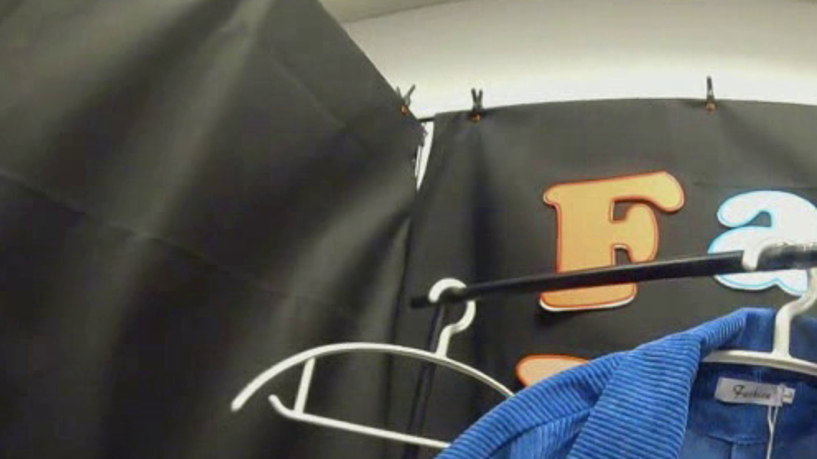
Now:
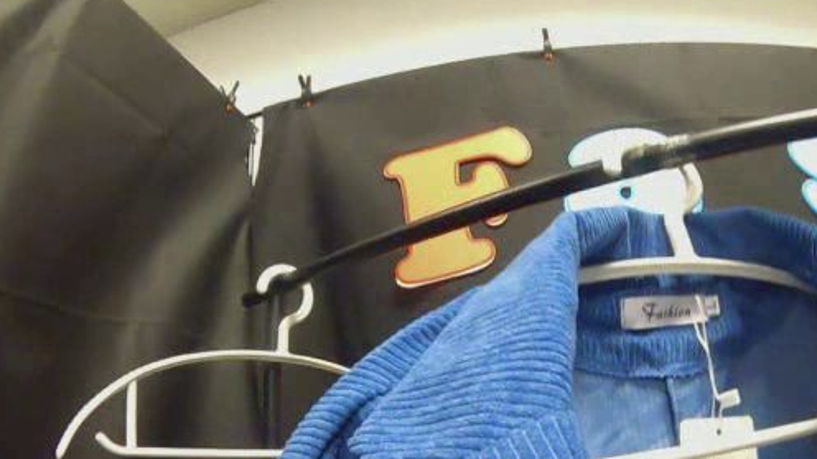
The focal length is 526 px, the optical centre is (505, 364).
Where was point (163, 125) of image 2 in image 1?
[344, 120]
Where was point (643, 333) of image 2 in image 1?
[728, 405]
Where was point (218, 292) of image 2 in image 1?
[373, 281]
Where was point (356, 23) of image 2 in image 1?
[530, 39]
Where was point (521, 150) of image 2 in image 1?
[674, 197]
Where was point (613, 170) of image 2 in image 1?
[750, 264]
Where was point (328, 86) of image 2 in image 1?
[499, 103]
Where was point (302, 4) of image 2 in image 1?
[478, 11]
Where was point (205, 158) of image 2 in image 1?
[377, 155]
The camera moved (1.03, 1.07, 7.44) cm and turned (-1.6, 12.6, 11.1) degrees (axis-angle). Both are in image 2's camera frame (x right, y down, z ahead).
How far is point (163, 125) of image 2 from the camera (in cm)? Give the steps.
Same point in image 1: (344, 120)
Lens distortion: too large to triangulate
Depth by eye ~ 68.0 cm
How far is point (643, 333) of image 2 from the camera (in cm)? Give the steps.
Same point in image 1: (728, 405)
Lens distortion: too large to triangulate
Depth by eye ~ 24.3 cm
